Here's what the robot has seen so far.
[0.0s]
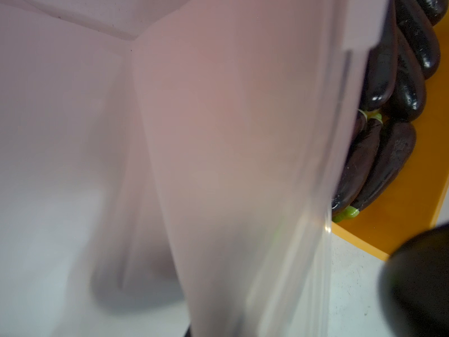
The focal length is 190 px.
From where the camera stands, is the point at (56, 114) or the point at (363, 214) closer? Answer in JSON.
{"value": "point at (56, 114)"}
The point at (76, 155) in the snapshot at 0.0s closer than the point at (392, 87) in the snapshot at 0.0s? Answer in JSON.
{"value": true}
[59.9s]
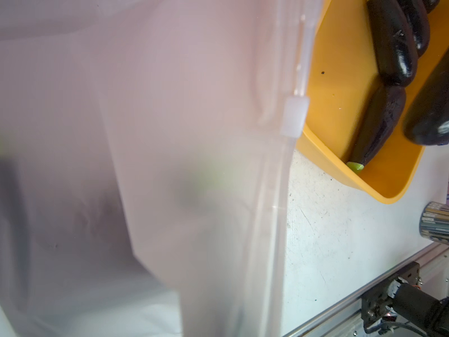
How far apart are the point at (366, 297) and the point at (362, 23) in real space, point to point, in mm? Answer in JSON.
{"value_mm": 463}
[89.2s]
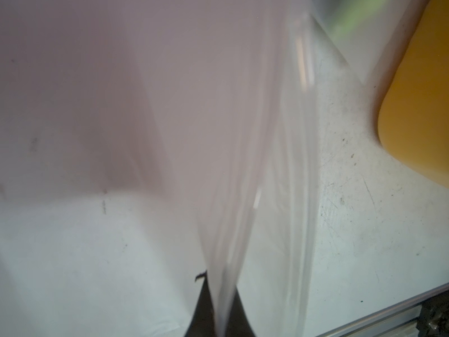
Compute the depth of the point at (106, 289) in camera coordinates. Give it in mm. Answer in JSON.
{"value_mm": 140}
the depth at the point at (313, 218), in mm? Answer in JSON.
{"value_mm": 187}
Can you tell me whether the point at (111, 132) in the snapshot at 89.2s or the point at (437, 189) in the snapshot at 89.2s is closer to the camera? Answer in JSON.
{"value": "point at (111, 132) in the snapshot at 89.2s"}
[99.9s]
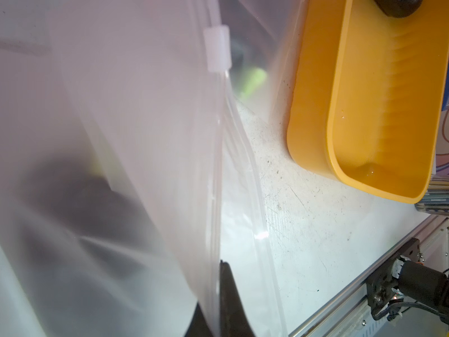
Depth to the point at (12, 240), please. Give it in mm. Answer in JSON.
{"value_mm": 123}
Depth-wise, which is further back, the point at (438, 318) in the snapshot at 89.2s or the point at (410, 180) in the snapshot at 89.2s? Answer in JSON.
{"value": "point at (438, 318) in the snapshot at 89.2s"}
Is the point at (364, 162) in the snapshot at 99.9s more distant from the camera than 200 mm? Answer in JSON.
{"value": true}
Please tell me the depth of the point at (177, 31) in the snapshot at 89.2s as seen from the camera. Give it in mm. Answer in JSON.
{"value_mm": 110}
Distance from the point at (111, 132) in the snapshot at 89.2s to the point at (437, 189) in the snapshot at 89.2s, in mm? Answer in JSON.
{"value_mm": 347}
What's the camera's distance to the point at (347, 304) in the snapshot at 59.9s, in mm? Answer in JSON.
{"value_mm": 377}
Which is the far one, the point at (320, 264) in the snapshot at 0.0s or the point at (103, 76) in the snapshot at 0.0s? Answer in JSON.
{"value": "point at (320, 264) in the snapshot at 0.0s"}
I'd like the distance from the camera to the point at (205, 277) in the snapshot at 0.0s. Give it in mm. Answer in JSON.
{"value_mm": 168}
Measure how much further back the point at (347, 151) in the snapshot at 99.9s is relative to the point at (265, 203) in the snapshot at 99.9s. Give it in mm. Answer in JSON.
{"value_mm": 74}
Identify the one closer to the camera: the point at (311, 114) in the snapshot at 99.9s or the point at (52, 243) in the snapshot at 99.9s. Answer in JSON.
{"value": "point at (52, 243) in the snapshot at 99.9s"}
